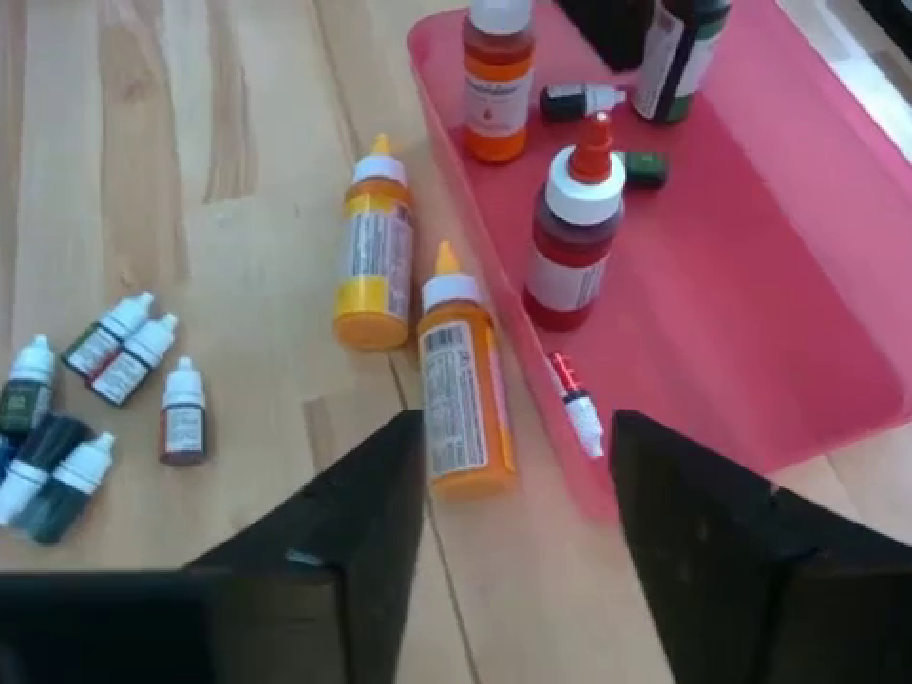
1. tool tip to the red tray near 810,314, distance please
A rough figure will do.
25 cm
2. I need the approach-axis distance from the fingertips to the orange bottle near 498,37. A rough figure will do.
21 cm
3. What depth does the camera see the yellow bottle near 472,472 at? A rough figure will do.
24 cm
